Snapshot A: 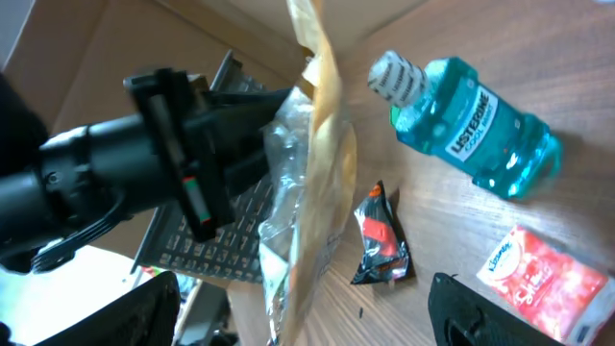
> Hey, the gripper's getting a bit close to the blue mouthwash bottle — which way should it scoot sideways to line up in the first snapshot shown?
right
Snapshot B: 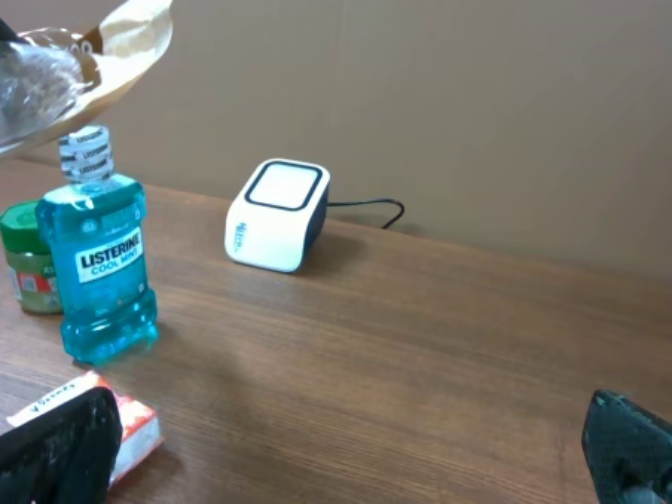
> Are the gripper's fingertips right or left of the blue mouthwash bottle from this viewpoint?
right
